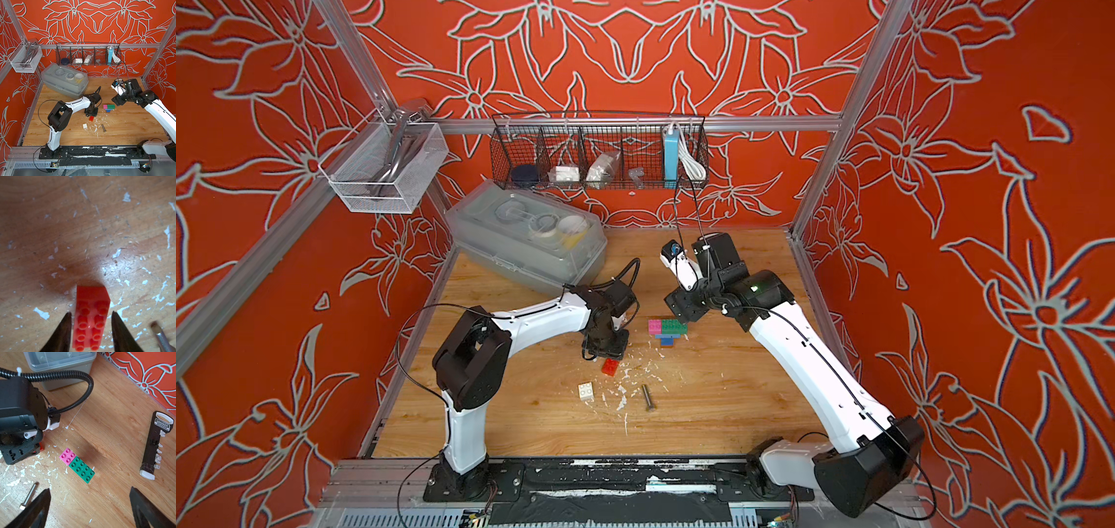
<question>Q: lateral offset of the pink brick at (67, 456) from the end effector's fingertips.
[A] 0.060 metres to the right
[B] 0.060 metres to the left</question>
<answer>B</answer>
<question>Is the green brick at (82, 469) positioned less than 0.08 metres from the arm's fingertips?
[A] No
[B] Yes</question>
<answer>A</answer>
<question>How far in front of the end effector tip, along its axis, is the pink brick at (67, 456)?
[A] 0.073 metres
[B] 0.143 metres
[C] 0.279 metres</question>
<answer>B</answer>
